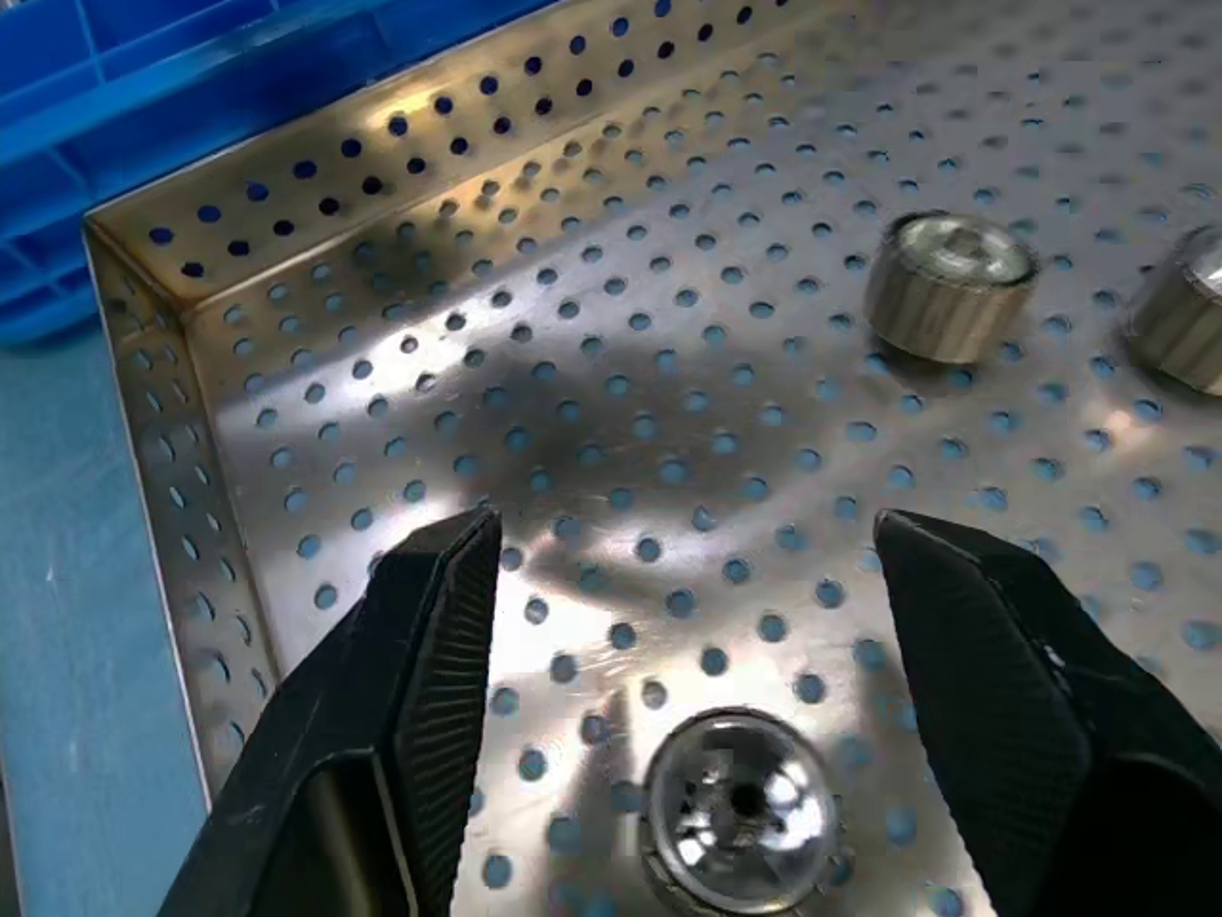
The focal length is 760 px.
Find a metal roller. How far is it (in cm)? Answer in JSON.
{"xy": [951, 277], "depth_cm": 16.1}
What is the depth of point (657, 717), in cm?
15.3
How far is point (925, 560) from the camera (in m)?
0.090
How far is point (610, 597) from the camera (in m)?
0.166
